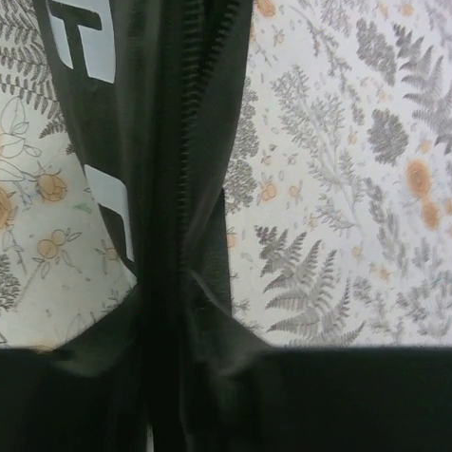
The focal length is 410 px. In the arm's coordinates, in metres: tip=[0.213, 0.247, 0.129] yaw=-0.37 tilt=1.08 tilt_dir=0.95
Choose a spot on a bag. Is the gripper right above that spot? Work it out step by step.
Bag: at (182, 110)
Going straight down, the gripper lands at: (85, 283)
Error right in the picture: about -0.024 m (measured parallel to the ground, though from here the point appears right of the landing spot)
Error up in the picture: about 0.035 m
Picture right, in the arm's axes = (cos(yaw), sin(yaw)) = (cos(-0.37), sin(-0.37)) = (0.932, -0.362)
Picture up, in the arm's axes = (-sin(yaw), cos(yaw)) = (0.362, 0.932)
Move = error right * picture right + error up * picture up = -0.024 * (0.932, -0.362) + 0.035 * (0.362, 0.932) = (-0.010, 0.041) m
Target = tip + move = (0.213, 0.247) + (-0.010, 0.041) = (0.203, 0.288) m
Distance to move = sqrt((-0.010)^2 + 0.041^2) = 0.042 m
Lined up (within 0.02 m)? 0.042 >= 0.02, so no
